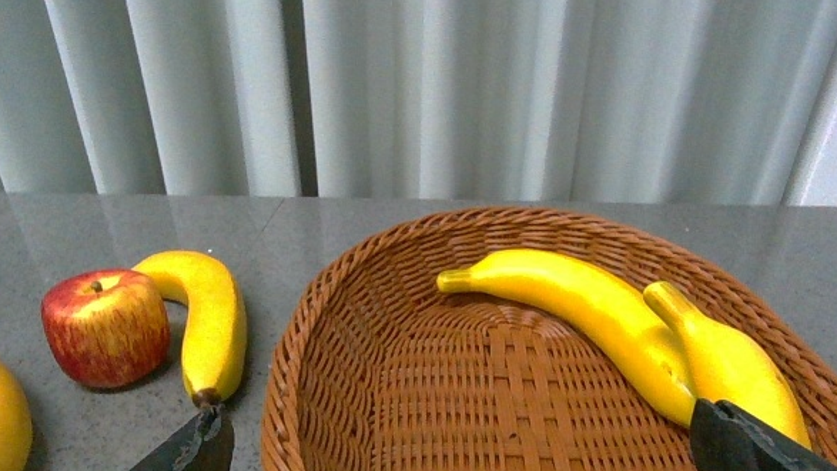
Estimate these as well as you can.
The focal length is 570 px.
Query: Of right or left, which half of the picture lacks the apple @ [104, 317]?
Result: Right
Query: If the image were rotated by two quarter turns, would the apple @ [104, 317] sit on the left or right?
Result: Right
